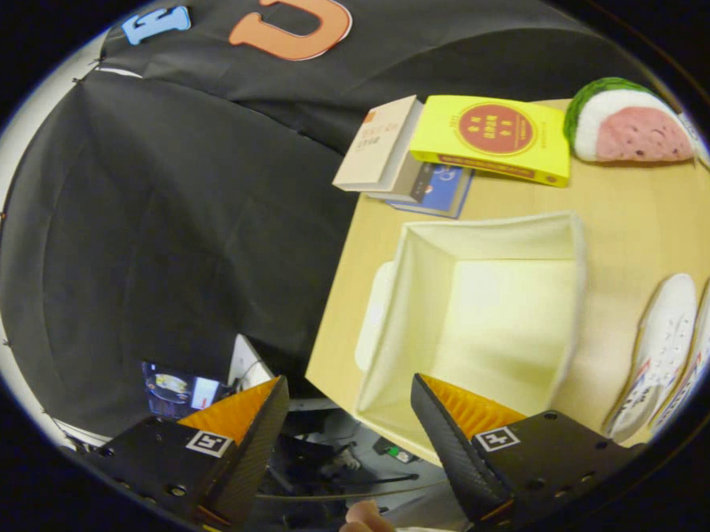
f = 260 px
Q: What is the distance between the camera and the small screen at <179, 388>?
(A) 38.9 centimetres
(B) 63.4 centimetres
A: (B) 63.4 centimetres
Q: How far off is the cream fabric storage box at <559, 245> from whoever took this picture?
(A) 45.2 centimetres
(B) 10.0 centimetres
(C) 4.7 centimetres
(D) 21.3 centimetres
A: (D) 21.3 centimetres
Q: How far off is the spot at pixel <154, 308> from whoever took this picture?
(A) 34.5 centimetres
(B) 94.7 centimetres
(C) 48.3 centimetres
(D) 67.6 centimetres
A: (D) 67.6 centimetres
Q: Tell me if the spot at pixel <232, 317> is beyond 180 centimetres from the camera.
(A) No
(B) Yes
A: (A) No
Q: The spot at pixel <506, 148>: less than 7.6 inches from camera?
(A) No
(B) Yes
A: (A) No
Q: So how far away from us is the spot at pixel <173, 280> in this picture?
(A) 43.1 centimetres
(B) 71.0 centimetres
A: (B) 71.0 centimetres
